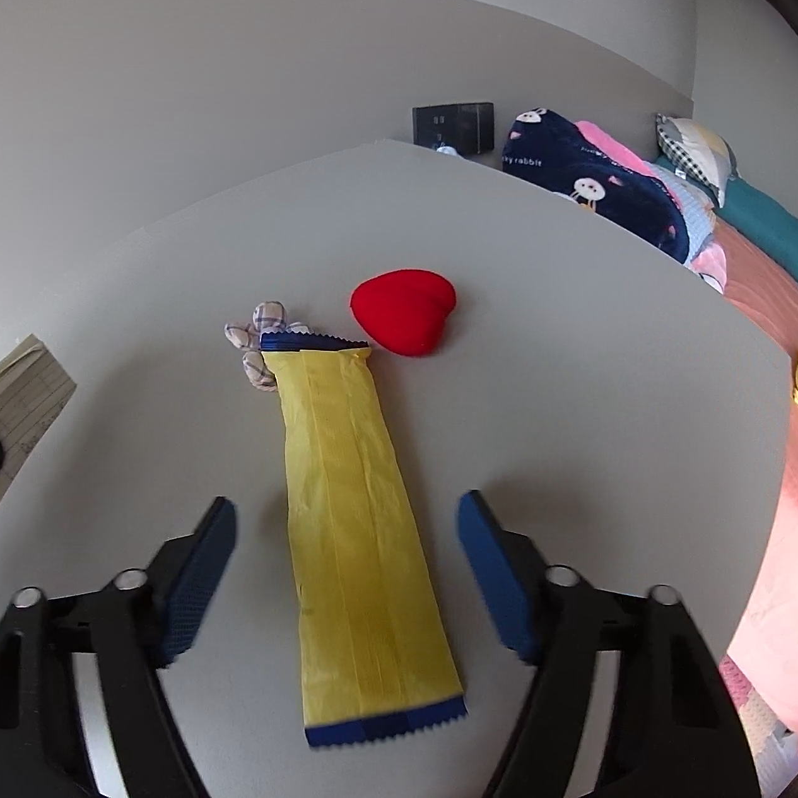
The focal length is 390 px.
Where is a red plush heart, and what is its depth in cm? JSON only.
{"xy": [403, 309], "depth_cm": 15.8}
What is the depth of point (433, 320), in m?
0.16
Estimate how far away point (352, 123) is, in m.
0.36
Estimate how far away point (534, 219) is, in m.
0.25
